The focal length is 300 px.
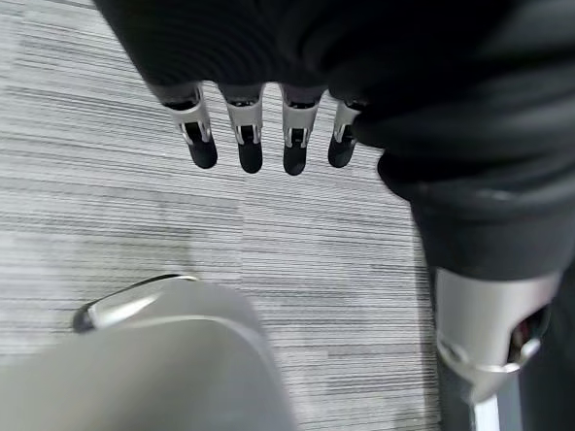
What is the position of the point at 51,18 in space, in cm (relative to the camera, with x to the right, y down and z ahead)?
(-47.9, -40.0, 65.3)

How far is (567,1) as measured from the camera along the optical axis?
3.8 cm

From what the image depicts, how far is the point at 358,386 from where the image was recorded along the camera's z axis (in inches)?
24.32

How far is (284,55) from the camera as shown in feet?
0.25

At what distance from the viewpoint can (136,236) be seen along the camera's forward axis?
58.5cm

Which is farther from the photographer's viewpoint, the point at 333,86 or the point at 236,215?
the point at 236,215

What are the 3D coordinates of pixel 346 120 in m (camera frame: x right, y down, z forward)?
(0.026, -0.041, 0.136)

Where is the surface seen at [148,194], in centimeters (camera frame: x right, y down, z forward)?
(-27.4, -4.0, 60.9)

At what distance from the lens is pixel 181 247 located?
599 mm

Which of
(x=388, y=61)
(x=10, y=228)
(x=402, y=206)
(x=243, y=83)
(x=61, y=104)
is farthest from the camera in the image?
(x=402, y=206)

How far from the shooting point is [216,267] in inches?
23.85

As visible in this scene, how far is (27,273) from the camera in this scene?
0.53 metres

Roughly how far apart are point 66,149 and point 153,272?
28.5 cm

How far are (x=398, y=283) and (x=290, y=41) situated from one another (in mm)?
714

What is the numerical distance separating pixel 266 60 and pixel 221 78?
2.0 cm

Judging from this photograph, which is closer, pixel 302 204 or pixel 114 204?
pixel 114 204

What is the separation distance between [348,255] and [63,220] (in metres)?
0.56

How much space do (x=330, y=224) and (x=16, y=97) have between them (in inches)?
26.11

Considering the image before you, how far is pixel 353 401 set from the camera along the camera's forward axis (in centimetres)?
60.7

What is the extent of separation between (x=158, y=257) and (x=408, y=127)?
0.60 meters

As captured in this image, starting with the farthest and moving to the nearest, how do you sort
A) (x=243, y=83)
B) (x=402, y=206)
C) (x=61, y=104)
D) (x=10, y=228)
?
(x=402, y=206), (x=61, y=104), (x=10, y=228), (x=243, y=83)

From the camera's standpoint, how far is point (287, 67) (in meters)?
0.08

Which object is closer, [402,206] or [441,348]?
[441,348]
